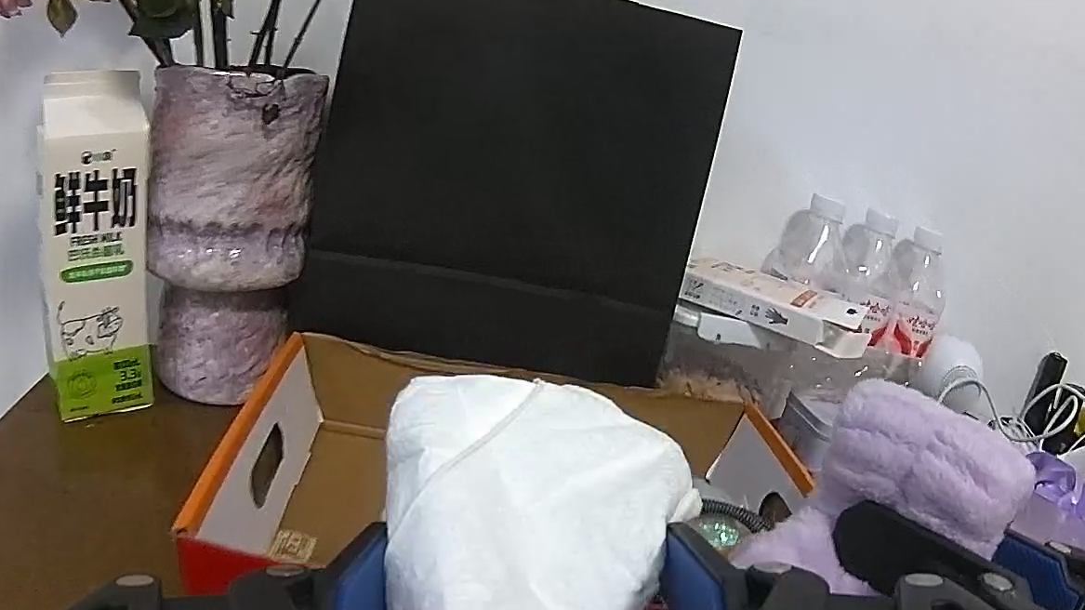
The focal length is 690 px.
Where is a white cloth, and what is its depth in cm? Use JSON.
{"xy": [532, 500], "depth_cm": 14.2}
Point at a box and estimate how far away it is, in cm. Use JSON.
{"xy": [294, 479], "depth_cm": 40.1}
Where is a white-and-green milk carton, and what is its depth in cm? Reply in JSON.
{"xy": [93, 135], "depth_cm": 34.9}
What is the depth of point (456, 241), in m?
0.447
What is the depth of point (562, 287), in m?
0.464
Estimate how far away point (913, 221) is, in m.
0.591
